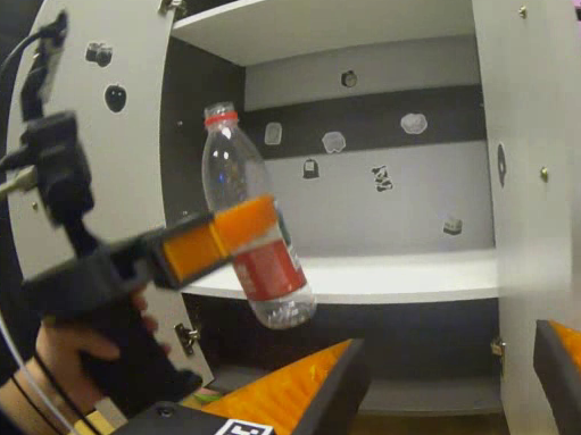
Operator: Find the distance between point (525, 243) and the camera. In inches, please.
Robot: 8.5 in
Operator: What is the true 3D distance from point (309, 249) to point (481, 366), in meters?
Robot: 0.487 m
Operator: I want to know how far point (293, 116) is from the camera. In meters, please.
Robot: 0.842 m
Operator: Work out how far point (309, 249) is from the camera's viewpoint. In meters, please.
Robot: 0.880 m
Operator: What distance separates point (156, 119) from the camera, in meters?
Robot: 0.569 m
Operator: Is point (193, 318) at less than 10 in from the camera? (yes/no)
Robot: no
